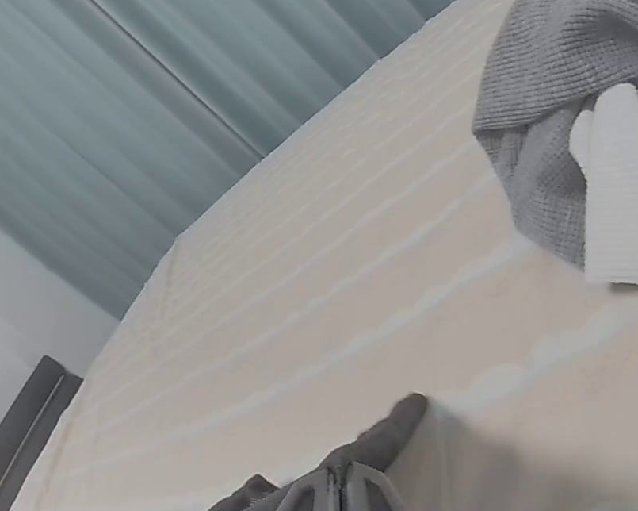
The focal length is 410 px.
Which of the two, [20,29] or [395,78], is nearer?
[395,78]

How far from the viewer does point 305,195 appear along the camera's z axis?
1.966ft

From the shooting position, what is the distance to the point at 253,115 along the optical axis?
4.826 ft

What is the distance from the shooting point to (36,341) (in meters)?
2.029

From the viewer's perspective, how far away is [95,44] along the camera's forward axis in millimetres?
1373

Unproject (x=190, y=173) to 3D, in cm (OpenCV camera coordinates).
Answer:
(-53.8, -34.4, 167.2)

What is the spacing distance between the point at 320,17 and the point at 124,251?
1.510 meters

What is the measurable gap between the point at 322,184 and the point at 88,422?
629mm

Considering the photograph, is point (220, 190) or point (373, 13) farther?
point (220, 190)

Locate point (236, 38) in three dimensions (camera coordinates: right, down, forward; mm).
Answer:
(-285, -744, 1308)

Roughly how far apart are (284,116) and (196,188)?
520 millimetres

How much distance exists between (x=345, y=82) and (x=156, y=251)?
1258 millimetres

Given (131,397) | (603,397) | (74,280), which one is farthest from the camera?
(74,280)

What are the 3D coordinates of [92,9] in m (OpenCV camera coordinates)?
(-0.849, -0.917, 1.287)

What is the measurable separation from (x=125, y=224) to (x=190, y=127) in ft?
2.253

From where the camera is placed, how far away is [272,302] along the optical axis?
0.420m

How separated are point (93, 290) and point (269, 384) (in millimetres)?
2386

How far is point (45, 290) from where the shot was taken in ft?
7.139

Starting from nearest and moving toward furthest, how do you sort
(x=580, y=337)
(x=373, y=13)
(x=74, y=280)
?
(x=580, y=337) → (x=373, y=13) → (x=74, y=280)

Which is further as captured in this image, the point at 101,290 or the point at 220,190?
the point at 101,290

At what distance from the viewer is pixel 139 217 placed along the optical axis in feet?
6.178

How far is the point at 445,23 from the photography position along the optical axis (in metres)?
0.754

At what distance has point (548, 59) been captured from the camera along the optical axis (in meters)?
0.165
